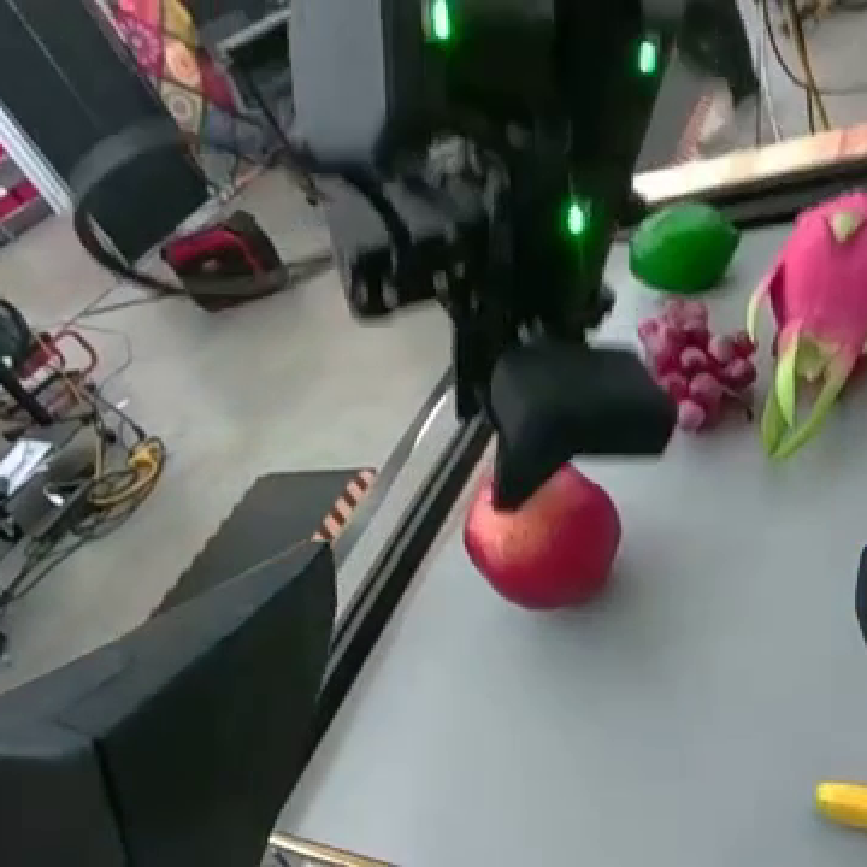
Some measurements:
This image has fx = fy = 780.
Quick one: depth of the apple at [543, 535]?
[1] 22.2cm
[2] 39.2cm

[2]

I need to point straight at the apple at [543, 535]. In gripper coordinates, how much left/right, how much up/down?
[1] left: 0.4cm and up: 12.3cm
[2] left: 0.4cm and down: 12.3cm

[2]

